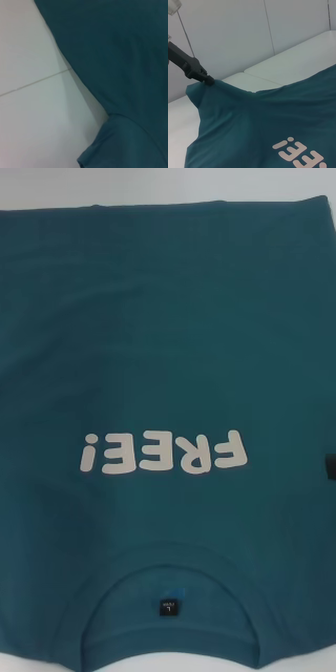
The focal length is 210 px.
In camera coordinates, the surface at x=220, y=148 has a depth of 19.5 inches.
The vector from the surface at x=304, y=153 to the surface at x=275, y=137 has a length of 3.2 inches.
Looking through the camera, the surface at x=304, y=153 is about 16.6 inches away.
